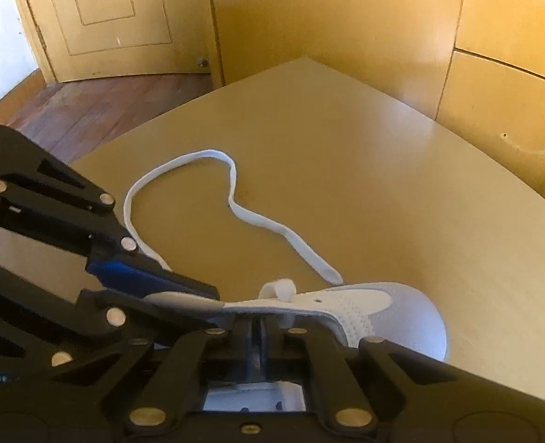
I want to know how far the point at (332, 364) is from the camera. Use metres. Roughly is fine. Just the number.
0.08
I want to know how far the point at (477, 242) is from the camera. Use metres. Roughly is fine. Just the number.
0.26
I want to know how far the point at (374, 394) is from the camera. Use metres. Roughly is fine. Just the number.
0.08
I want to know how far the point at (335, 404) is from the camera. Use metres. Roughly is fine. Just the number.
0.06
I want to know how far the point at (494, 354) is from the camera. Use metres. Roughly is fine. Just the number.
0.20
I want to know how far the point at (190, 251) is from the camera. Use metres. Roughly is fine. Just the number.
0.28
